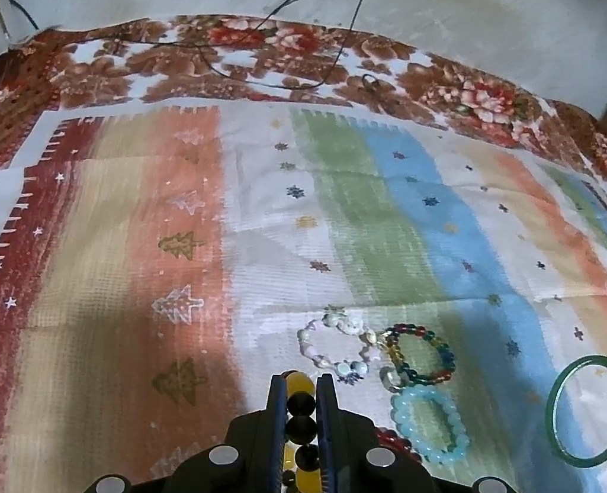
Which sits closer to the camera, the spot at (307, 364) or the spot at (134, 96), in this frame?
The spot at (307, 364).
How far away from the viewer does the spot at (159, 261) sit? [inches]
12.4 in.
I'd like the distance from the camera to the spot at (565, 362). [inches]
12.9 in.
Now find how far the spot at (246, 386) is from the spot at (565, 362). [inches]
14.1 in.
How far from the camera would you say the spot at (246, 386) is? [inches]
9.8 in.
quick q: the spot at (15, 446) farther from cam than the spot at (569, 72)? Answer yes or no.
No.
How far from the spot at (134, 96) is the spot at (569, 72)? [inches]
54.4 in.
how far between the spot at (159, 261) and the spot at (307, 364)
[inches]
6.4 in.
